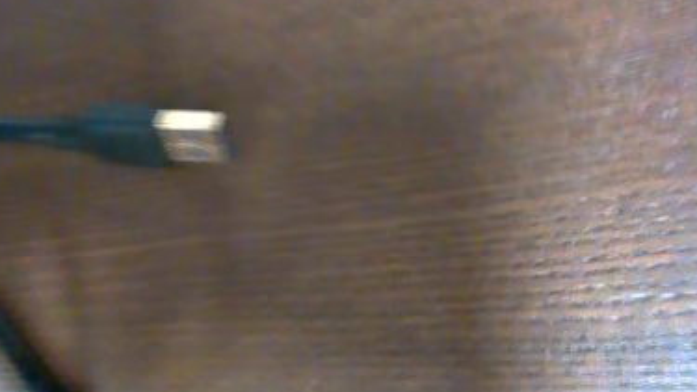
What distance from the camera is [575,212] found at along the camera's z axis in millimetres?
122

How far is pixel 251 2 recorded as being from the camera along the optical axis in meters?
0.134

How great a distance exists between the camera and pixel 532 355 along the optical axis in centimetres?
12.4

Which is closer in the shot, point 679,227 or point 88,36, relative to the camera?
point 679,227

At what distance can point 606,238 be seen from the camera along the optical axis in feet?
0.397

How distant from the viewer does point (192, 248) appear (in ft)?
0.449

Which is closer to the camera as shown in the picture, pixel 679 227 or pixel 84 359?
pixel 679 227

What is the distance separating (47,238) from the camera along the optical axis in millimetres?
144

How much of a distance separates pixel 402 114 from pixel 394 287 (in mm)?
36

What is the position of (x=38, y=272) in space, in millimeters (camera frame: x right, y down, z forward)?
(-80, 19, 145)

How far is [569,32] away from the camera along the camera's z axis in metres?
0.122

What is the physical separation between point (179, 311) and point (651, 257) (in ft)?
0.323

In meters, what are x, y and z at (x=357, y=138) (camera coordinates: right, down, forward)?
(0.002, -0.012, 0.130)

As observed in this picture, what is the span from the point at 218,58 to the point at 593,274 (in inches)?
3.52

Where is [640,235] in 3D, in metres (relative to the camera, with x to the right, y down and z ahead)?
(0.054, 0.007, 0.120)

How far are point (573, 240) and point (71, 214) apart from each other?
0.372 feet

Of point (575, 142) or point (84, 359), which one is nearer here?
point (575, 142)

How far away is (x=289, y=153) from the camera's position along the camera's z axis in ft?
0.434

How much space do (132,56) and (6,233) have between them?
5.8 centimetres

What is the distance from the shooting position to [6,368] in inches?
5.80

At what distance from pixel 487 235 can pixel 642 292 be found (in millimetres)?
29
